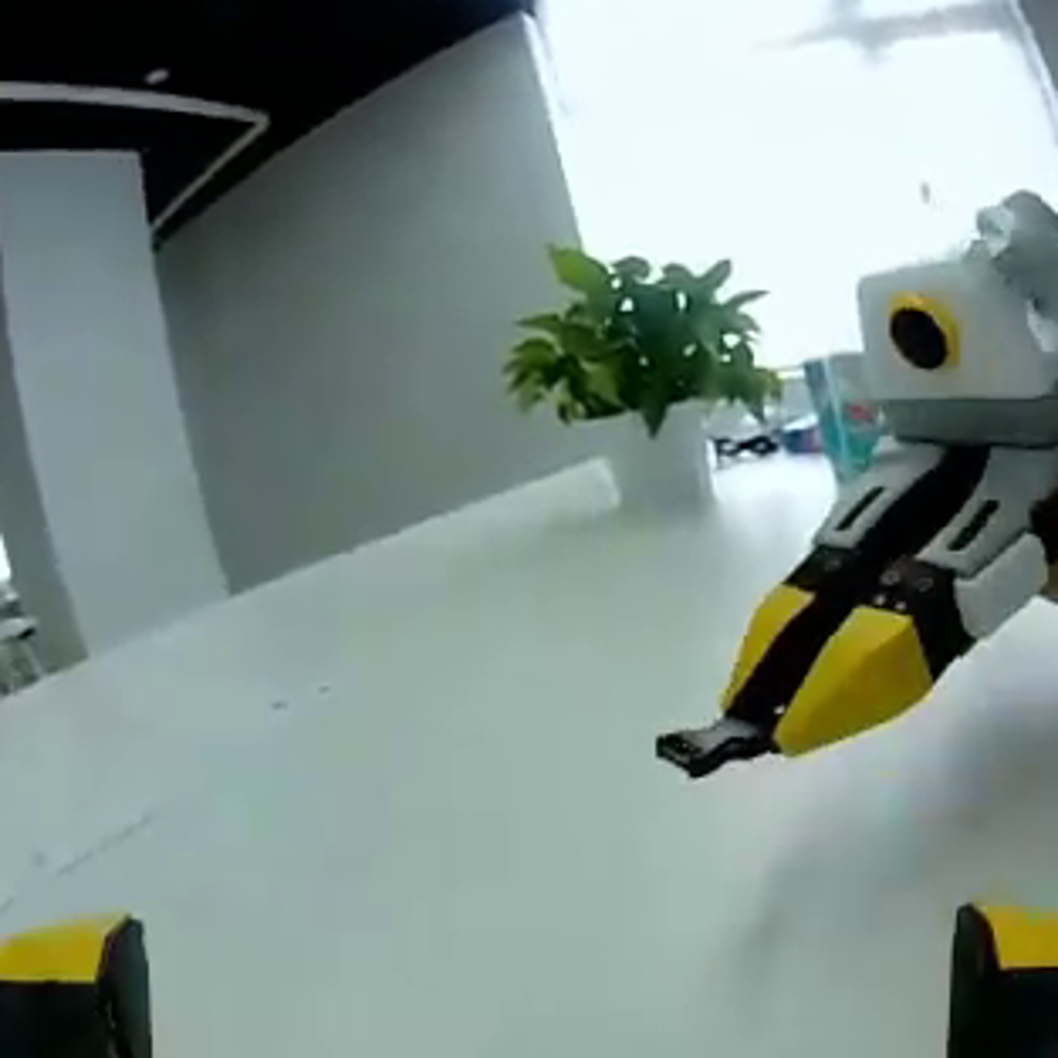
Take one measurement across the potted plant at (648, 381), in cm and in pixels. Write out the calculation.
Physical span ≈ 37.7 cm
Endpoints: (507, 369), (777, 392)
Apparent span = √((777 − 507)² + (392 − 369)²) = 271 px
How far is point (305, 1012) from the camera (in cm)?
18.1
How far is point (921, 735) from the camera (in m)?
0.251
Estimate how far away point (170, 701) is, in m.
0.539
